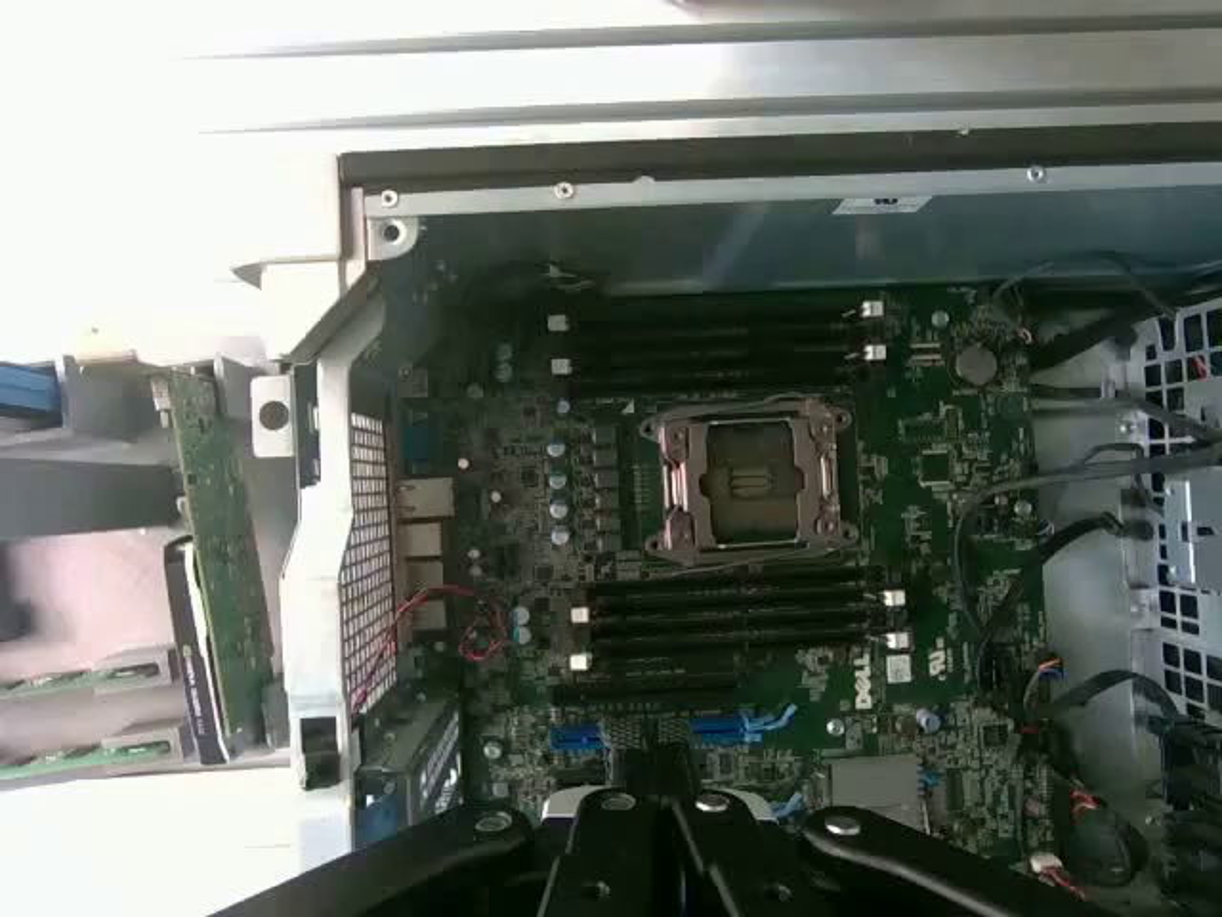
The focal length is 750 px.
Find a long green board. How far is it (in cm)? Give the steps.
Position in the image: (209, 574)
Opposite edges: (196, 370), (255, 744)
Span in the image = sqrt((255 - 196)^2 + (744 - 370)^2) = 379 px
Actual span: about 16.2 cm
Distance from the camera = focal length * actual span / span in the image = 750 * 16.2 / 379 = 32.1 cm
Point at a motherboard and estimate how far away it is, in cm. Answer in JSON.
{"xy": [571, 476], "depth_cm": 35.8}
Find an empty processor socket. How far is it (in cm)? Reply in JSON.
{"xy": [749, 476], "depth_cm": 35.9}
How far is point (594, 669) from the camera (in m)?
0.36
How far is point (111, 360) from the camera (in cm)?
25.3
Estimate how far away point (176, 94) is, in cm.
37.9
